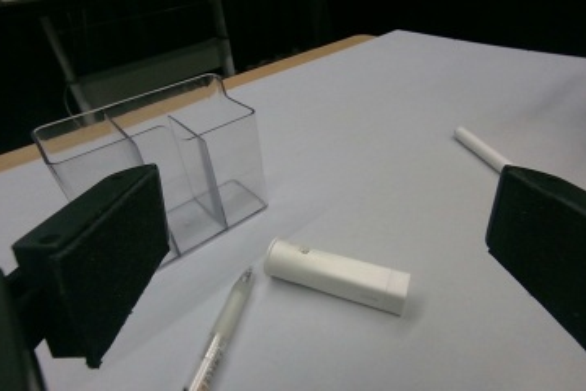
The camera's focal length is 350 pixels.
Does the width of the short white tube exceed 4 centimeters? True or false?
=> false
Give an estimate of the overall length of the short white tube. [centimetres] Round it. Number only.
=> 9
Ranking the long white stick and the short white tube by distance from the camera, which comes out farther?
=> long white stick
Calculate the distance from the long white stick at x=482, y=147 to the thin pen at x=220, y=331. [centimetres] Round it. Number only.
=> 28
